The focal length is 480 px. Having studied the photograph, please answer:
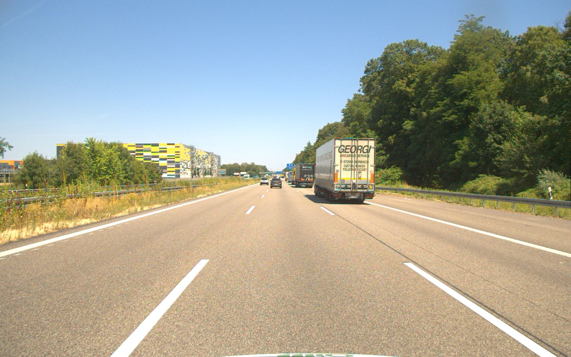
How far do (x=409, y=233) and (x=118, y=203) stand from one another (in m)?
12.6

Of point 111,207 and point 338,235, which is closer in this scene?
point 338,235

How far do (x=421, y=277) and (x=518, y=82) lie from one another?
6881cm

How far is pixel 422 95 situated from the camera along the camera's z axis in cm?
7973

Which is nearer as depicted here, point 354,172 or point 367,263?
point 367,263

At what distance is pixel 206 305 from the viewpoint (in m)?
5.73

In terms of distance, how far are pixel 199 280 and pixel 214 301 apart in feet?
4.09

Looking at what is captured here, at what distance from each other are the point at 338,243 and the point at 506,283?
4.62 meters

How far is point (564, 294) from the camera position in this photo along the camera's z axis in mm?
6527

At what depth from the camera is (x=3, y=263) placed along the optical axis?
821cm

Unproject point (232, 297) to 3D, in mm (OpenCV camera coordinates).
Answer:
(-741, 1475, 6113)

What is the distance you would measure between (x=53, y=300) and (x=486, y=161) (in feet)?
211

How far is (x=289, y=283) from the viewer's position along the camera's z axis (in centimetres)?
691

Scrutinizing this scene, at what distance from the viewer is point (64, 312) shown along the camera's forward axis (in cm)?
531

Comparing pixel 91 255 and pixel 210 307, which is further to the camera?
pixel 91 255

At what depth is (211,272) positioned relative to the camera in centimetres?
758

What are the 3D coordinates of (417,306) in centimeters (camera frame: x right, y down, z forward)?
(155, 151, 582)

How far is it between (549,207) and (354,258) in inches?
857

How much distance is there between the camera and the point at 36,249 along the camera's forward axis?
9.88 metres

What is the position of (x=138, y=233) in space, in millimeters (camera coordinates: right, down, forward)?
(-4043, 1471, 12810)

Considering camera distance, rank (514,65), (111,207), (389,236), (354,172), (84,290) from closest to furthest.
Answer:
(84,290)
(389,236)
(111,207)
(354,172)
(514,65)

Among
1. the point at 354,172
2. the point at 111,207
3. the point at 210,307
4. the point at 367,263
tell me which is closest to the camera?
the point at 210,307

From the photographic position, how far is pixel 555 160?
2090 inches
